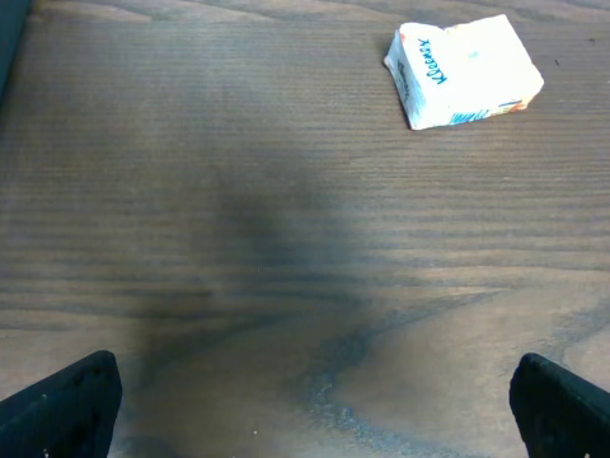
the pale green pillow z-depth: no pale green pillow in this image
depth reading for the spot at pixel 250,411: 17 centimetres
